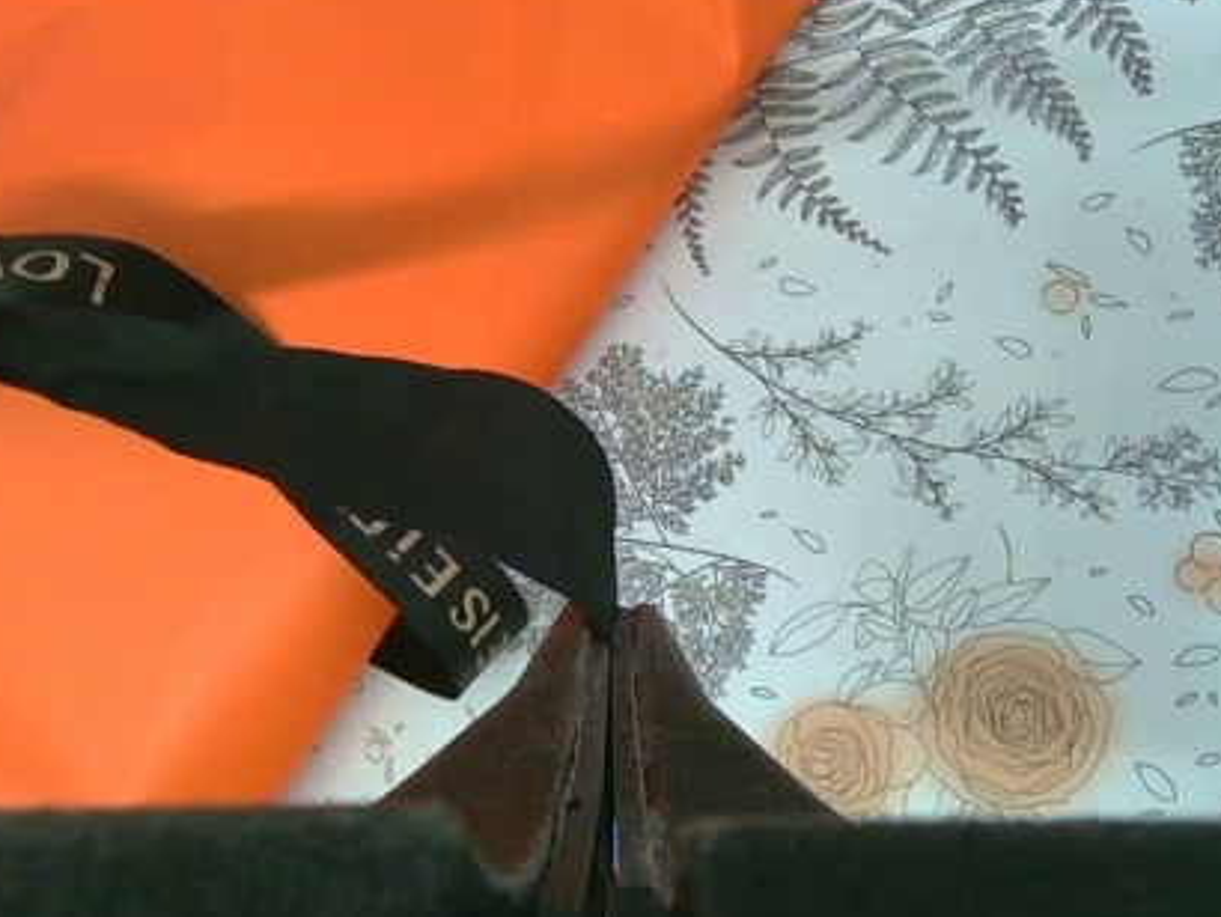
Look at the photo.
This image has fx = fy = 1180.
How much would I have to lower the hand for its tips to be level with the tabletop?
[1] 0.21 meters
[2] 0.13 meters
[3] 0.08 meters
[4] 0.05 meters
2
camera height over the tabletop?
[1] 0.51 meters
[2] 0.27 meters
2
